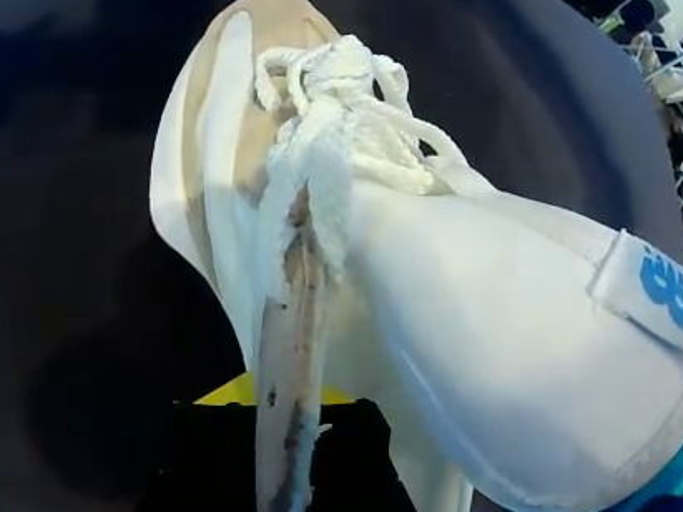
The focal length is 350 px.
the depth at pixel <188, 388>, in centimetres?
approx. 17 centimetres
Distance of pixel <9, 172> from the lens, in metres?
approx. 0.14 metres
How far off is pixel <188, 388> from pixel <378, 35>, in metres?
approx. 0.28 metres
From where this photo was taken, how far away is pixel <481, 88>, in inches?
approx. 10 inches
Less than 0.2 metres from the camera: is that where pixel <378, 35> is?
nope
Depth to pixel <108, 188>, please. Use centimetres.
approx. 17 centimetres
